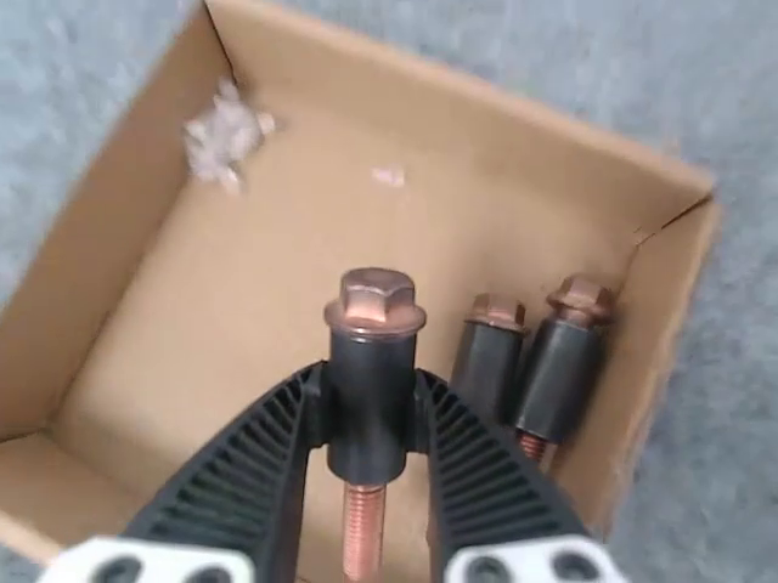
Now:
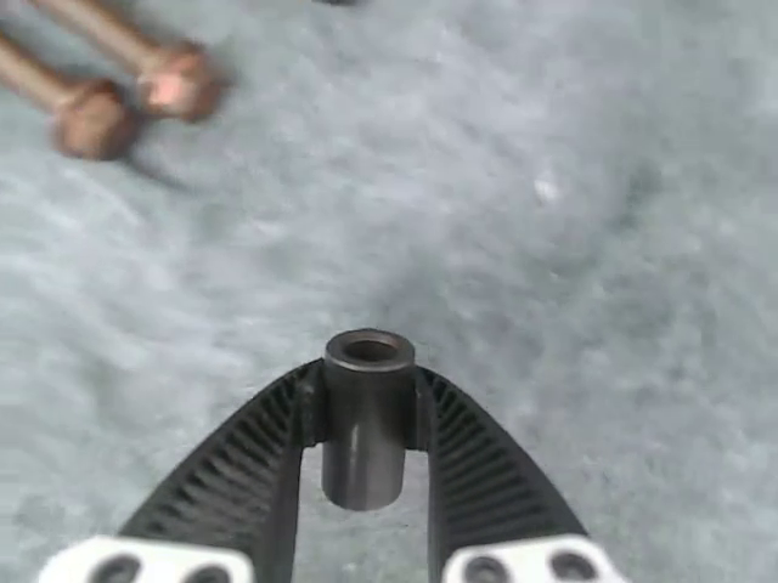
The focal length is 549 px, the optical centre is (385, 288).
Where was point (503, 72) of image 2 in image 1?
out of view
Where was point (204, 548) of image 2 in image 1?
on the gripper
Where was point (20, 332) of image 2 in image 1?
out of view
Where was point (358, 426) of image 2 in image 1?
moved
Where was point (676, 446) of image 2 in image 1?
out of view
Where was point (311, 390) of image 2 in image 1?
on the gripper
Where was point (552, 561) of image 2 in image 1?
on the gripper
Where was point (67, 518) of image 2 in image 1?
out of view
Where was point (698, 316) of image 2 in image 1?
out of view
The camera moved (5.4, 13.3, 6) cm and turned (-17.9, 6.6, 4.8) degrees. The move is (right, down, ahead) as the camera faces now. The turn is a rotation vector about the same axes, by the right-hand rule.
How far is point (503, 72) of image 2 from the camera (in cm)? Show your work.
In image 1: out of view, so can't triangulate
Depth ≈ 14.1 cm
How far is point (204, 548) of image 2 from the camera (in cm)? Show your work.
In image 1: it moves with the camera, so can't triangulate
Depth ≈ 7.7 cm
